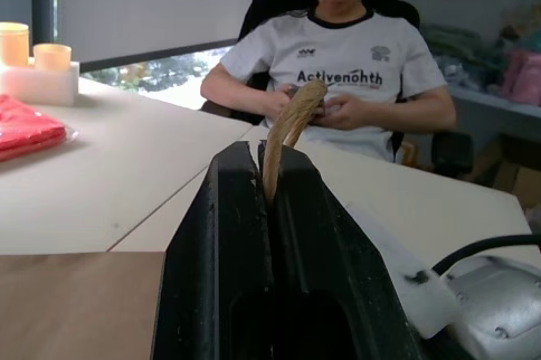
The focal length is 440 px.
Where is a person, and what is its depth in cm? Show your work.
Position in the image: (343, 60)
Endpoints: (293, 11), (454, 125)
Size in pixels = √((454 − 293)² + (125 − 11)²) = 197 px
Real size ≈ 46.8 cm
Depth = focal length × real size ÷ size in pixels = 440 × 46.8 ÷ 197 = 104.5 cm
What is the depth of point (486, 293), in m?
0.21
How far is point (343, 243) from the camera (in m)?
0.07
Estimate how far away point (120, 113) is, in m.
0.76
